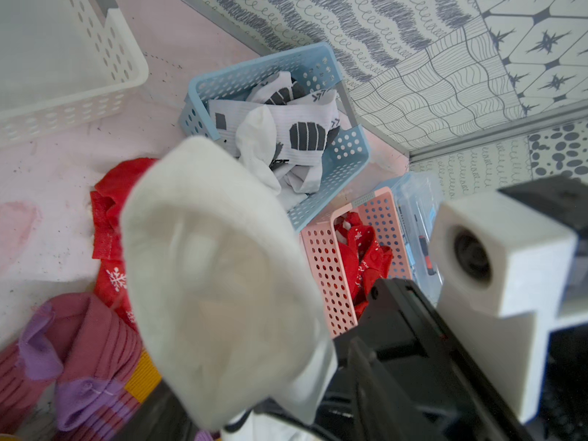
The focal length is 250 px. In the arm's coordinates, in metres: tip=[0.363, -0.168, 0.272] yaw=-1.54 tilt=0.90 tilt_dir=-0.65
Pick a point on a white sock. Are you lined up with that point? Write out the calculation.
White sock: at (255, 136)
Spot straight below the gripper: (141, 295)
Error right in the image ≈ 0.103 m
Error up in the image ≈ 0.187 m
Image right, in the arm's axes = (cos(yaw), sin(yaw)) = (cos(-1.54), sin(-1.54)) = (0.031, -1.000)
Image up, in the arm's axes = (-sin(yaw), cos(yaw)) = (1.000, 0.031)
Move = error right × image right + error up × image up = 0.103 × (0.031, -1.000) + 0.187 × (1.000, 0.031) = (0.190, -0.097) m
New position = tip + move = (0.363, -0.168) + (0.190, -0.097) = (0.553, -0.265) m
Length of the move = √(0.190² + (-0.097)²) = 0.213 m
Lined up (within 0.02 m)? 0.213 ≥ 0.02, so no
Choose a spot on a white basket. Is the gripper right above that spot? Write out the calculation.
White basket: at (32, 69)
Spot straight below the gripper: (141, 295)
Error right in the image ≈ -0.119 m
Error up in the image ≈ 0.214 m
Image right, in the arm's axes = (cos(yaw), sin(yaw)) = (cos(-1.54), sin(-1.54)) = (0.031, -1.000)
Image up, in the arm's axes = (-sin(yaw), cos(yaw)) = (1.000, 0.031)
Move = error right × image right + error up × image up = -0.119 × (0.031, -1.000) + 0.214 × (1.000, 0.031) = (0.210, 0.126) m
New position = tip + move = (0.363, -0.168) + (0.210, 0.126) = (0.573, -0.042) m
Length of the move = √(0.210² + 0.126²) = 0.245 m
Lined up (within 0.02 m)? 0.245 ≥ 0.02, so no
